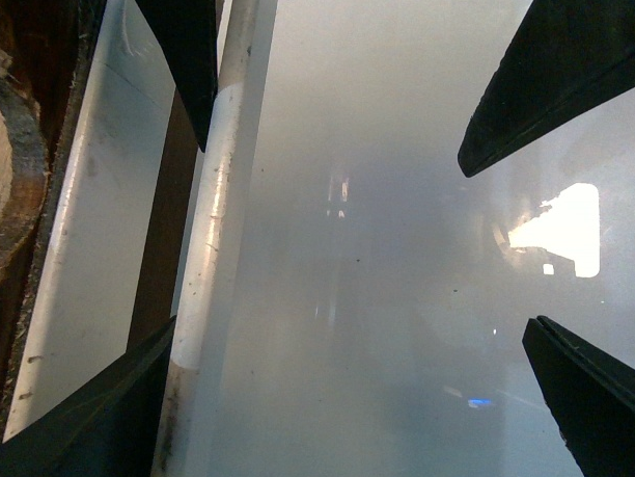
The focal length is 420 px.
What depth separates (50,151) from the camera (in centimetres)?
8.8

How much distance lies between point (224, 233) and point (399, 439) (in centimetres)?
19.3

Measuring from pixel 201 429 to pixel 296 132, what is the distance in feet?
0.753

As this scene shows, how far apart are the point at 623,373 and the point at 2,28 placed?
13.7 centimetres

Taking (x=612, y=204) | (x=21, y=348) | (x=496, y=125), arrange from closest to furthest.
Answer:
(x=21, y=348) → (x=496, y=125) → (x=612, y=204)

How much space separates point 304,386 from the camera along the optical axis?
0.244 metres

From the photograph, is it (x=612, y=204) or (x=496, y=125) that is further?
(x=612, y=204)

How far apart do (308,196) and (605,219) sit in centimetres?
16.9

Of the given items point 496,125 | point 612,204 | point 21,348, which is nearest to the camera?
point 21,348

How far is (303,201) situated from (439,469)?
172 mm

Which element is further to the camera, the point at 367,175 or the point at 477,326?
the point at 367,175

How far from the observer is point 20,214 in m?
0.086

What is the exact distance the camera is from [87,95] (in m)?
0.092

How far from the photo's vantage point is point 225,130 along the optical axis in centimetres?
8.5

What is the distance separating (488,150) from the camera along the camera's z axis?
0.371ft

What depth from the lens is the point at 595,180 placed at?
228 millimetres

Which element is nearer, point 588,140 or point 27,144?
point 27,144

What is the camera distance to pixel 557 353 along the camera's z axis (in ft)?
0.294

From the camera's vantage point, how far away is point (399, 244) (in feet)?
0.813

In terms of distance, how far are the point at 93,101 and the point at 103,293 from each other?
44 millimetres

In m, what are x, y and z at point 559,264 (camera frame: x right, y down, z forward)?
(0.132, 0.014, 0.224)

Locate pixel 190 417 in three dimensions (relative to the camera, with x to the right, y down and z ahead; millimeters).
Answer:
(-23, 32, 73)

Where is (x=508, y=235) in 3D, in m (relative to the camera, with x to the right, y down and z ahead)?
(0.108, -0.002, 0.233)
